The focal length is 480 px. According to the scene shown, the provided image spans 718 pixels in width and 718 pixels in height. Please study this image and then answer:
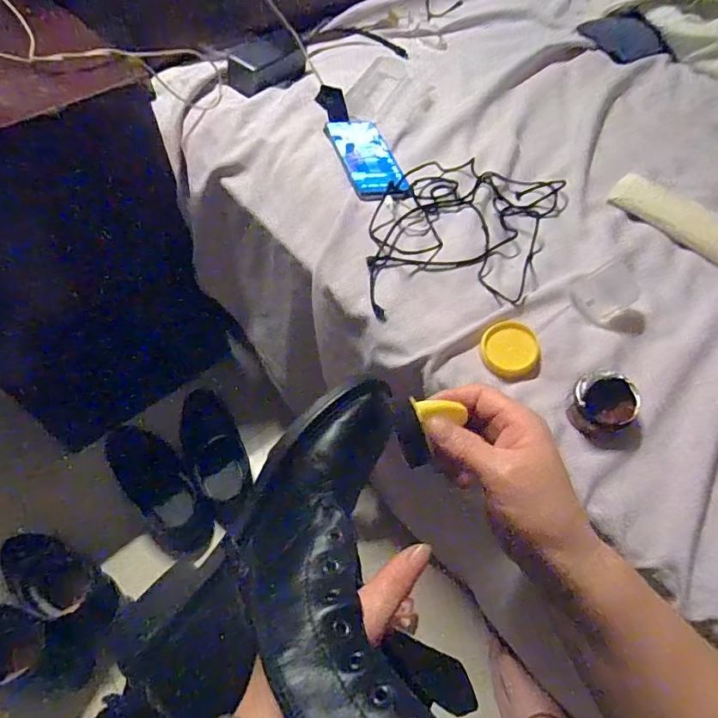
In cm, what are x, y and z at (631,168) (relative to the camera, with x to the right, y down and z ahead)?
(36.7, -25.6, 65.0)

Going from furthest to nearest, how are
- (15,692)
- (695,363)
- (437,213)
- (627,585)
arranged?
(15,692), (437,213), (695,363), (627,585)

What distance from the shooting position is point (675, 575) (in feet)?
1.27

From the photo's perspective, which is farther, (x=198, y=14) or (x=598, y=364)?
(x=198, y=14)

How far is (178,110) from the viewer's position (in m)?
0.67

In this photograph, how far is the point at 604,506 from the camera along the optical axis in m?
0.42

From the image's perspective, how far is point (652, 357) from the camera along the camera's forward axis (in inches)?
18.98

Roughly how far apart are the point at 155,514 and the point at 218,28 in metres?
0.77

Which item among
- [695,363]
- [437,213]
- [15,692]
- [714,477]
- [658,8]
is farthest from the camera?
[658,8]

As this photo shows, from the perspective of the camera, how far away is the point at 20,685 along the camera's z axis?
26.11 inches

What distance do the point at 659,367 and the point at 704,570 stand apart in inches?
7.29

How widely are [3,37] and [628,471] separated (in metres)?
0.87

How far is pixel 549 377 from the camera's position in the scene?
0.48 metres

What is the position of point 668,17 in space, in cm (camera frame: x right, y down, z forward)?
(53.4, -58.9, 83.5)

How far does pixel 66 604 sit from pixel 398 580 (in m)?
0.67

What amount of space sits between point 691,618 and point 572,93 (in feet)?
2.46

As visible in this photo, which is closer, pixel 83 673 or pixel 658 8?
pixel 83 673

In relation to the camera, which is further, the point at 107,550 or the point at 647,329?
the point at 107,550

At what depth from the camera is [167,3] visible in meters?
0.68

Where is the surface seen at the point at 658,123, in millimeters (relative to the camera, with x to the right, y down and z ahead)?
(457, -360, 738)

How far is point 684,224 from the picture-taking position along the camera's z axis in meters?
0.59

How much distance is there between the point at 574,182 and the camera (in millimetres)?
632

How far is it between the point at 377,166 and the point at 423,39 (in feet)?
1.27
